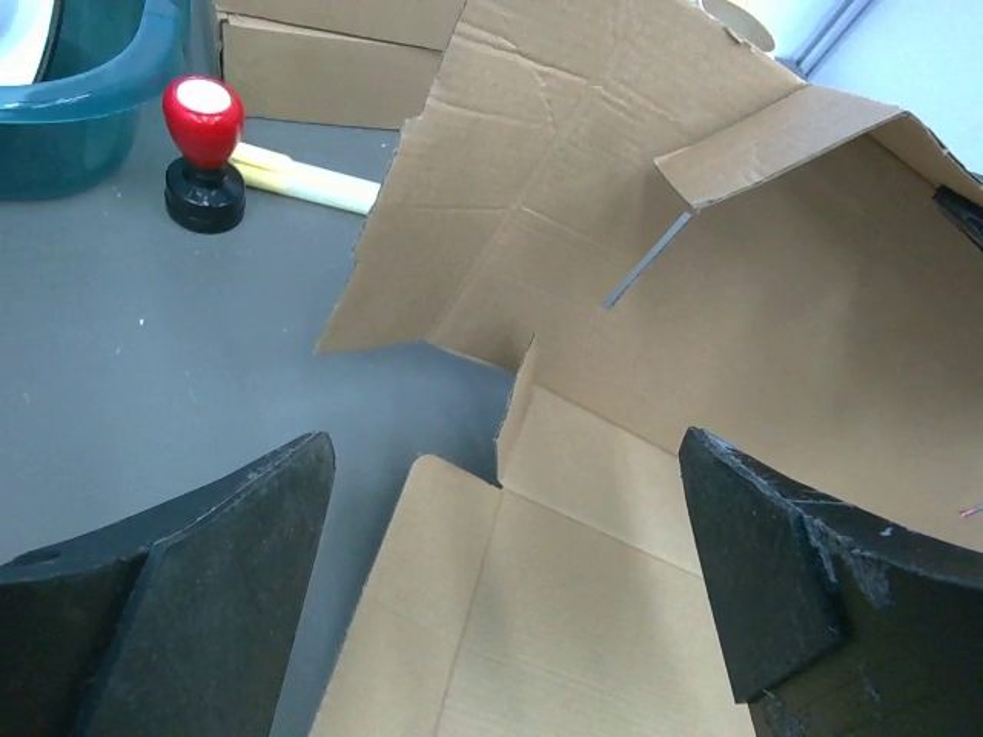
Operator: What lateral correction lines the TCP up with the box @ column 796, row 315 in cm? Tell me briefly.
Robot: Just about 12.7cm to the right.
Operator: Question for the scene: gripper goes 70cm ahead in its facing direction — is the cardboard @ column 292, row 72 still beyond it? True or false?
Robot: false
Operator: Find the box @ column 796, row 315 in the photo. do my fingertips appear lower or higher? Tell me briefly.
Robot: In the photo, the fingertips appear lower than the box @ column 796, row 315.
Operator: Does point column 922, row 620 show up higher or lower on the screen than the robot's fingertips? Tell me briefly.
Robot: Point column 922, row 620 is lower in the picture.
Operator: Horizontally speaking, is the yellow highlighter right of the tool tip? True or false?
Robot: false
